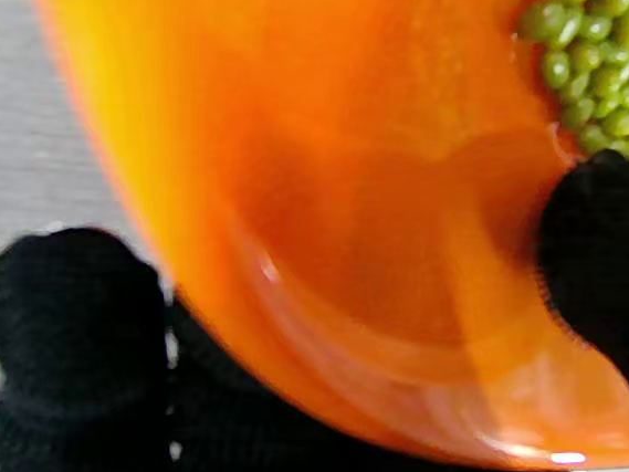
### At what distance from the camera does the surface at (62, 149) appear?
about 0.116 meters

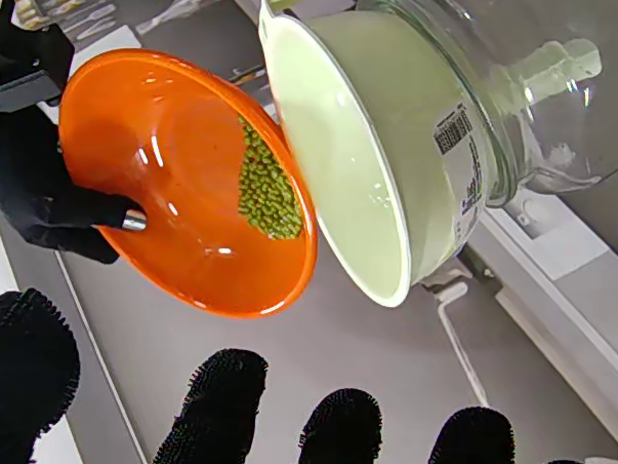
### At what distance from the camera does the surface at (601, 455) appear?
about 0.426 meters

